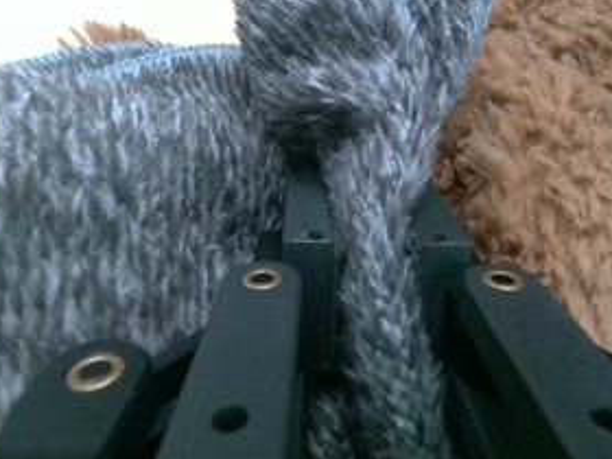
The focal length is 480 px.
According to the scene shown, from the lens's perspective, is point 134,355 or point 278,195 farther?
point 278,195

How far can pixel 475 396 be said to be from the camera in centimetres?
7.3

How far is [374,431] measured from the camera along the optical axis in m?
0.081

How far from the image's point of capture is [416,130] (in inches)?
3.58

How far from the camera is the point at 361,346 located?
0.083 m

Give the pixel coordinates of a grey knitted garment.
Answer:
(60, 193)

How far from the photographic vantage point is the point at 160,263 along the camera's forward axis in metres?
0.103

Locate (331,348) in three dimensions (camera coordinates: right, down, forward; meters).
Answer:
(0.005, 0.022, 0.087)

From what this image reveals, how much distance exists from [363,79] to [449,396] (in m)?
0.060

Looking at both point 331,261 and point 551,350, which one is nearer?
point 551,350

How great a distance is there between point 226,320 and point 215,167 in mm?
53

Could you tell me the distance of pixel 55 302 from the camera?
0.094 meters

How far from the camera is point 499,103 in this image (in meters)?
0.160

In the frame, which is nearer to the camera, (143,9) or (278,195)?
(278,195)

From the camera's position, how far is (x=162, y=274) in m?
0.103

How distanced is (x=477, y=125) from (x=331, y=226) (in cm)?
9.2

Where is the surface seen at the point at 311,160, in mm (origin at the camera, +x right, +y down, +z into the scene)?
(1, -16, 109)

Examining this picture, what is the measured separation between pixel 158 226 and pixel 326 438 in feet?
0.181
